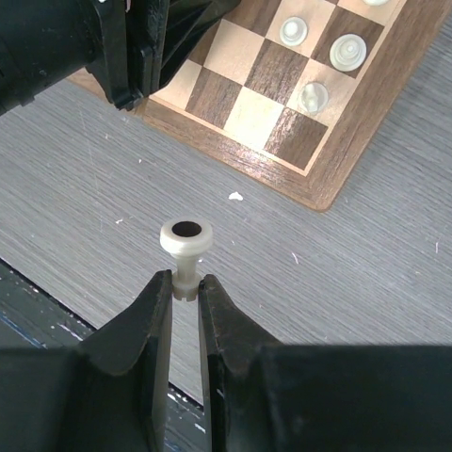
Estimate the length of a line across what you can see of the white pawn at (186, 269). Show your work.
Physical span ≈ 2.8 cm
Edges: (186, 217), (186, 299)
Span in pixels = 299 - 217 = 82 px
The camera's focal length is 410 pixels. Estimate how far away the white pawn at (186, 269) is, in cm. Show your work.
Depth = focal length · physical span / span in pixels = 410 · 2.8 / 82 = 14.0 cm
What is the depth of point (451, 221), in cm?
26.7
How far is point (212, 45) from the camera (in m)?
0.258
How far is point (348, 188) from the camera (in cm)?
28.2
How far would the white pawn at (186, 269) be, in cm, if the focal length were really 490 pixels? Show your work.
Depth = focal length · physical span / span in pixels = 490 · 2.8 / 82 = 16.7 cm
